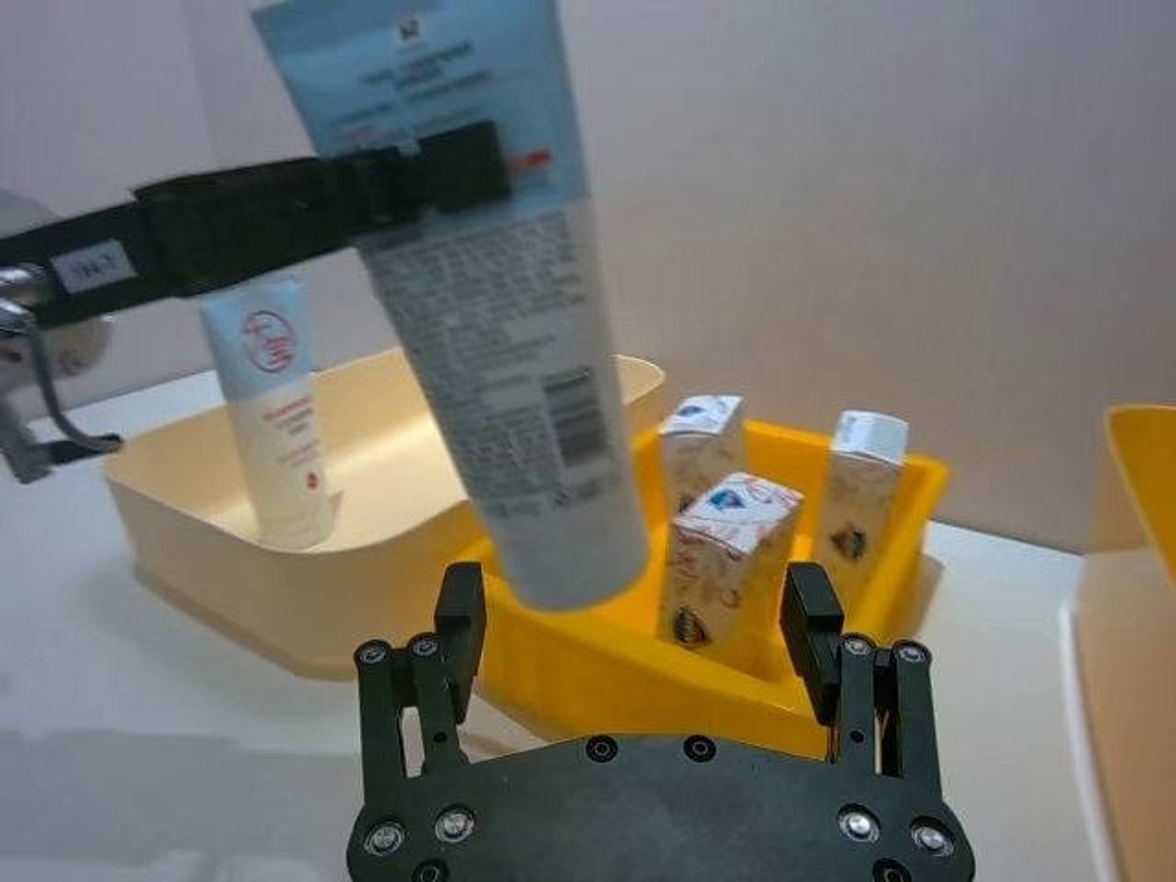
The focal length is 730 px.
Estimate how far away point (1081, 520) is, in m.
0.453
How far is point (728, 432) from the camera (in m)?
0.400
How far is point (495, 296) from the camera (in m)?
0.181
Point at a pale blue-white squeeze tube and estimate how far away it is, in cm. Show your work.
Position in the image: (254, 322)
Edges: (232, 426), (312, 406)
Size in pixels = √((312 - 232)² + (426 - 406)²) = 82 px
True size ≈ 5.0 cm
Distance = focal length · true size / size in pixels = 730 · 5.0 / 82 = 44.5 cm
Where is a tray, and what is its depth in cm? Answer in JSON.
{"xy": [585, 671], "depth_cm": 30.2}
